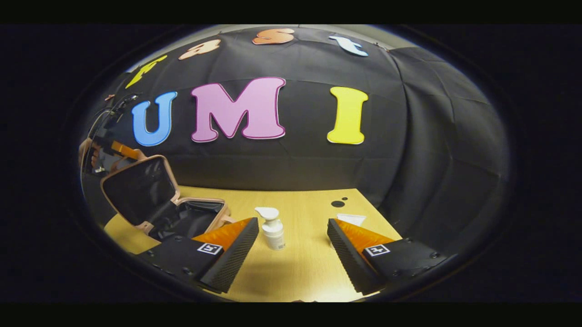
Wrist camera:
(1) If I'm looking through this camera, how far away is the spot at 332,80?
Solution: Close to 358 mm.
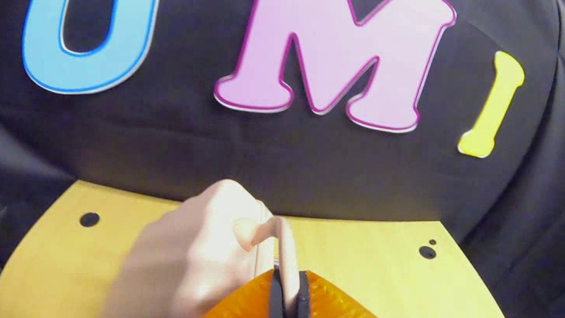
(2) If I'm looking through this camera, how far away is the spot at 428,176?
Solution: Close to 524 mm.
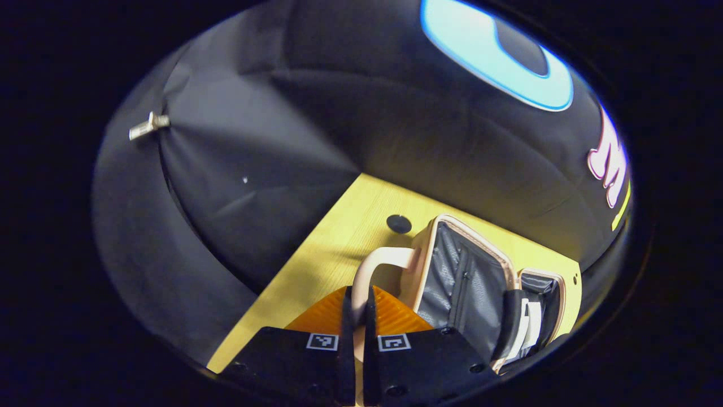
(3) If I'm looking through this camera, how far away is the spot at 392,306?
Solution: Close to 105 mm.
